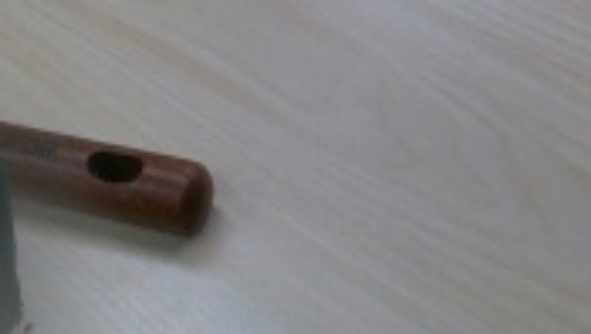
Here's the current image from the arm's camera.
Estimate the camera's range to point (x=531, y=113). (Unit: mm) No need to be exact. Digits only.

199

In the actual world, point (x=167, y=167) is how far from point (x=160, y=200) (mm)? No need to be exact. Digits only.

8

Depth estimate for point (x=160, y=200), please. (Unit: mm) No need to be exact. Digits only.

169

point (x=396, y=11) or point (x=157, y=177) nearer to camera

point (x=157, y=177)

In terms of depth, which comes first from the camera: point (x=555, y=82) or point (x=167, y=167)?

point (x=167, y=167)

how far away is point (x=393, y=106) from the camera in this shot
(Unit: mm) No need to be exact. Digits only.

203

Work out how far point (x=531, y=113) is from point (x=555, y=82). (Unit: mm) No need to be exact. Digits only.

15

